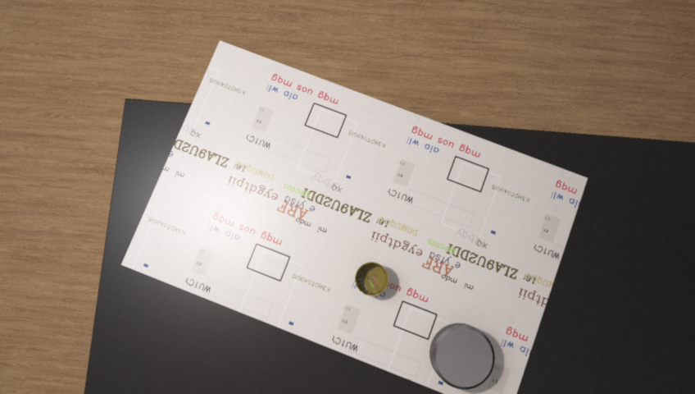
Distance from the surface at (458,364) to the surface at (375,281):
6.2 inches
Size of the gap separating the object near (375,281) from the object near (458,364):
3.8 inches
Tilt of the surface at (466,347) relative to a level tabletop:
0°
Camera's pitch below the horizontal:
82°
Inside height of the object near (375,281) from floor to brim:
1.1 inches
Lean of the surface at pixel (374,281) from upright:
90°
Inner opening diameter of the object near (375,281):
1.7 inches
